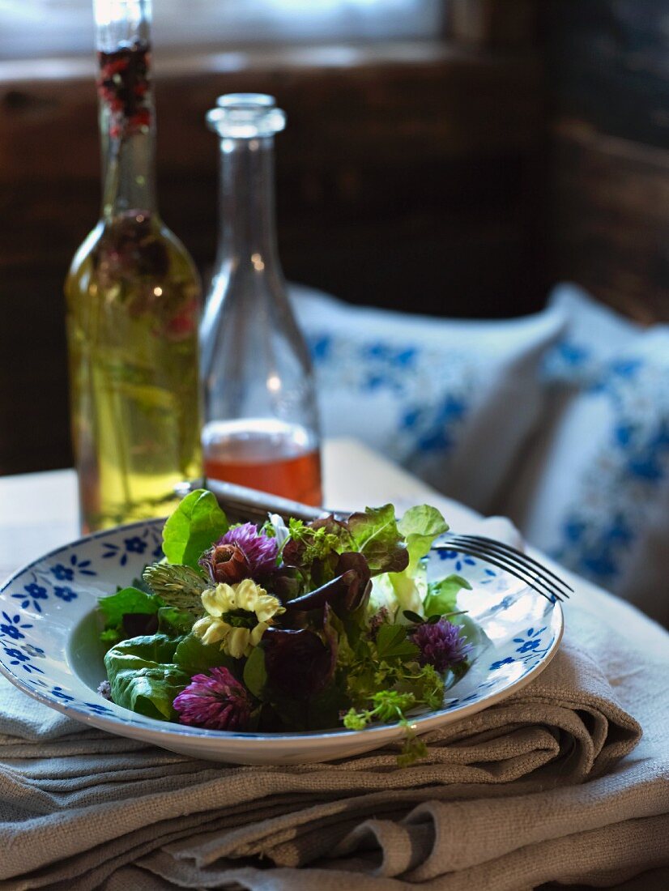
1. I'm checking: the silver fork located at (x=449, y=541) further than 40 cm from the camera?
yes
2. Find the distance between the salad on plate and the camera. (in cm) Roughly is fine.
approximately 74 cm
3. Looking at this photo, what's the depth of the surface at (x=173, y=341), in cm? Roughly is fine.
approximately 100 cm
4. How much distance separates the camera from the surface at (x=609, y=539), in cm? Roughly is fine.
approximately 147 cm
